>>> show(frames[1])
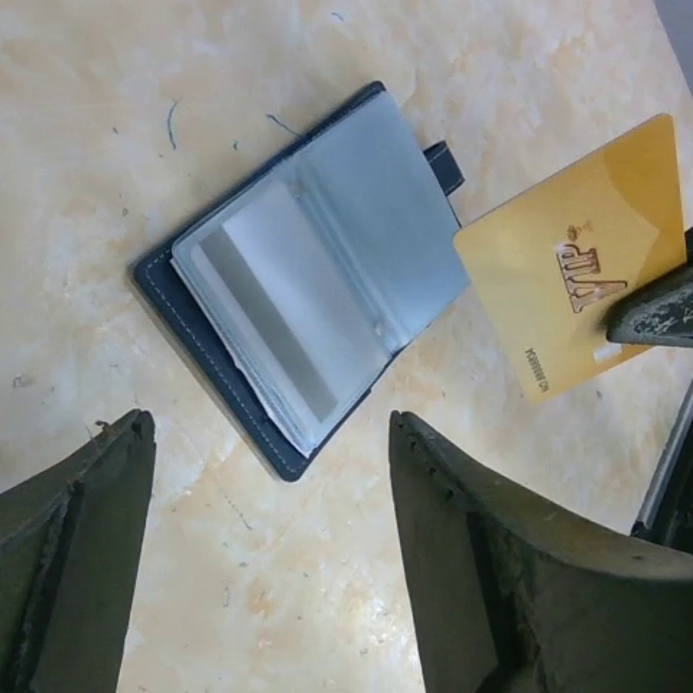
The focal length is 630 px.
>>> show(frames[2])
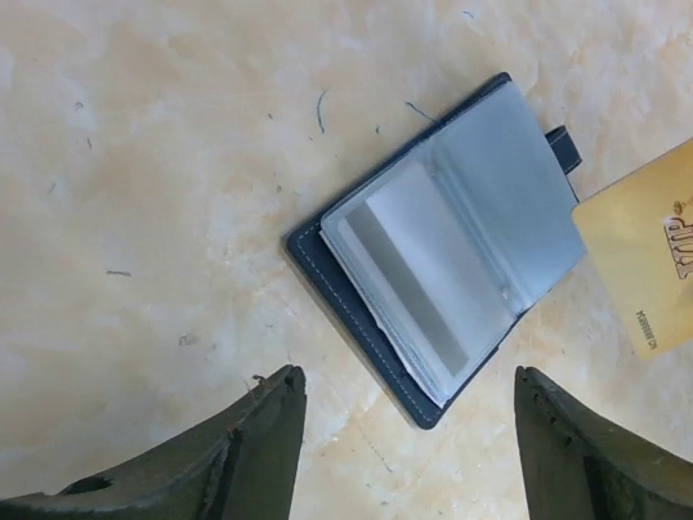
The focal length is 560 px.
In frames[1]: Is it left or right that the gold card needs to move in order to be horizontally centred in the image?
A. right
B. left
B.
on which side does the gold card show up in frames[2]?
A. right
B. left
A.
